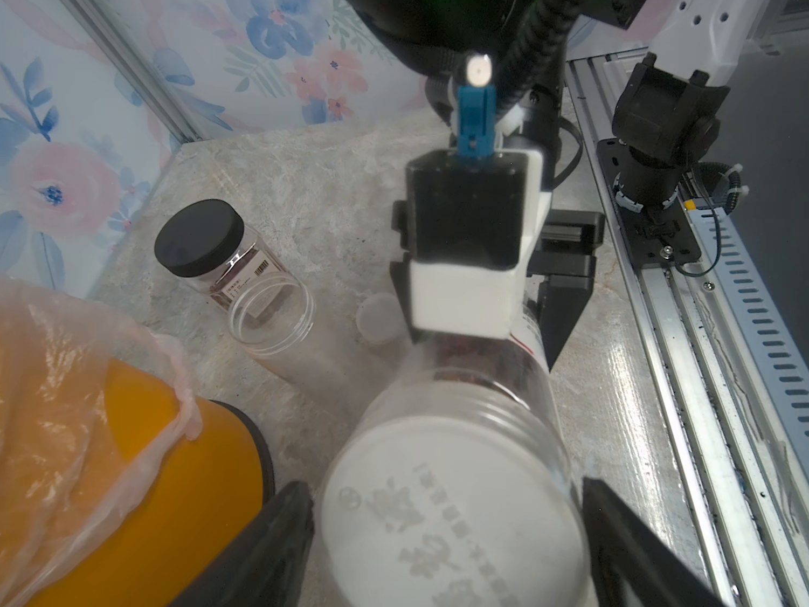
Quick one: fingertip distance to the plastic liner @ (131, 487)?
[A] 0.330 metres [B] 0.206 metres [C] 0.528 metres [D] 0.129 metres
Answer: [B]
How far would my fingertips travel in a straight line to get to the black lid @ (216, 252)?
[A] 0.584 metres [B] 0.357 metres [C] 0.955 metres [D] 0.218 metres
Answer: [B]
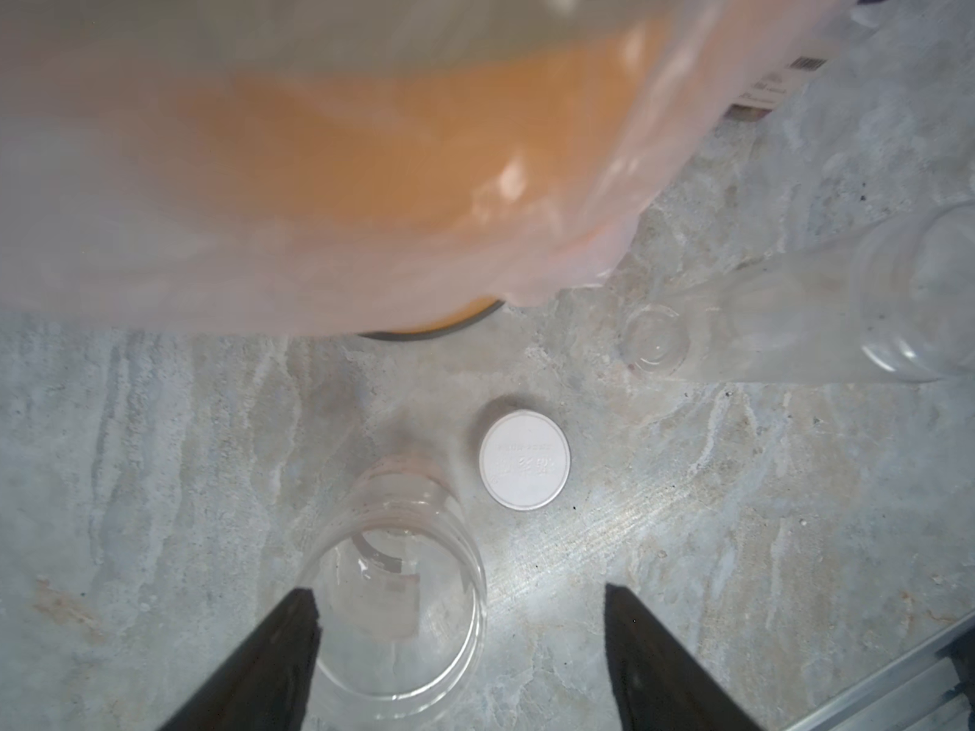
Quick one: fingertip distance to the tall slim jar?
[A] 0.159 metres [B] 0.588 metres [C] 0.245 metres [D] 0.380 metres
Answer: [A]
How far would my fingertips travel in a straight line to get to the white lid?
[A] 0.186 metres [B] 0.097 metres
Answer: [A]
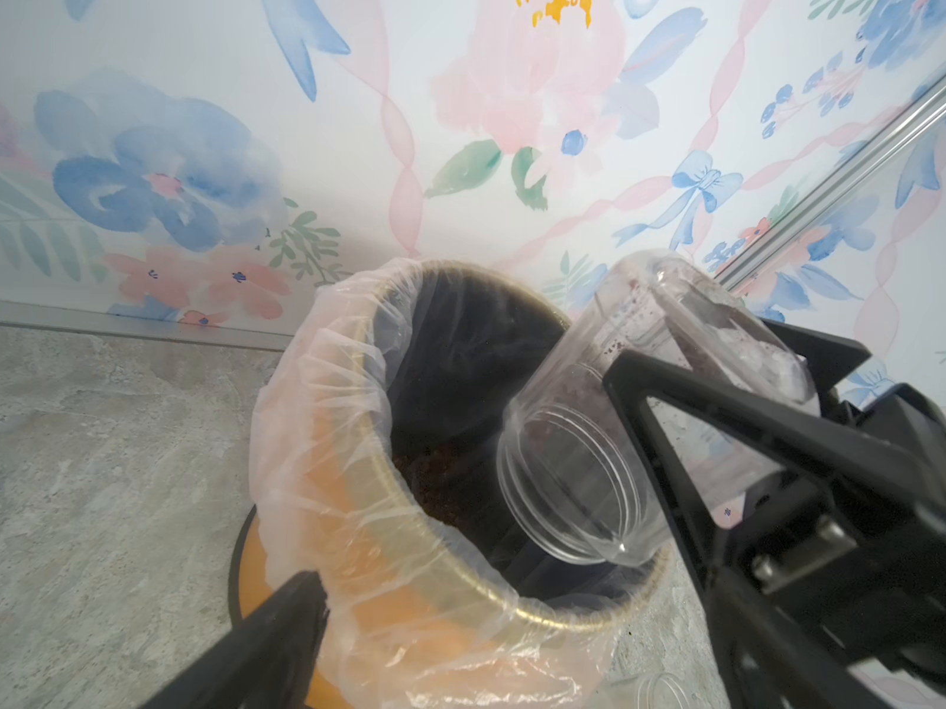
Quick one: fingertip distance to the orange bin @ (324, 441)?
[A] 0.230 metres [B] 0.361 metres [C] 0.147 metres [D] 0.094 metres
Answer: [D]
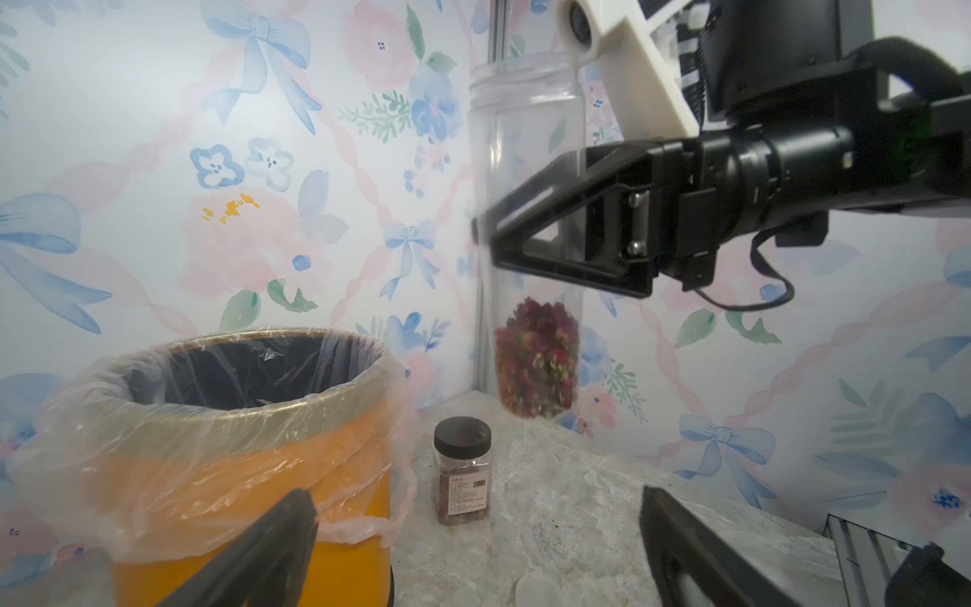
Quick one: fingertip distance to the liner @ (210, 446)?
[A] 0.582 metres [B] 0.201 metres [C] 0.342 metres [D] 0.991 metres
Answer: [B]
